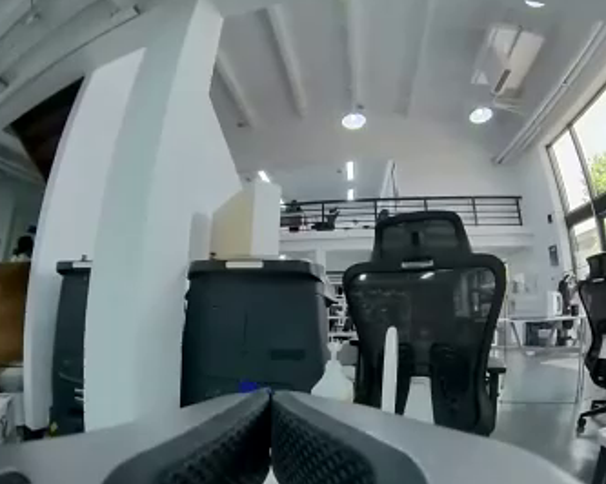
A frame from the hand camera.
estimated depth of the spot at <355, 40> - 457.9 cm
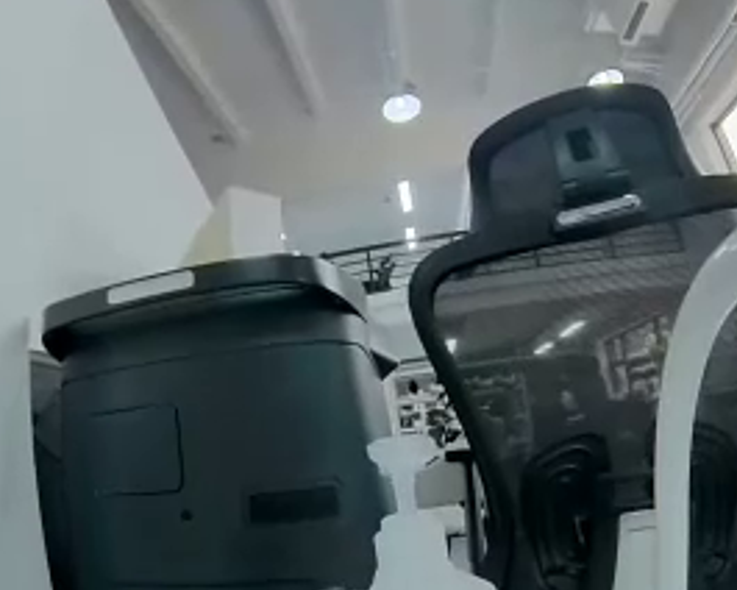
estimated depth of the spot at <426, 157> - 675.4 cm
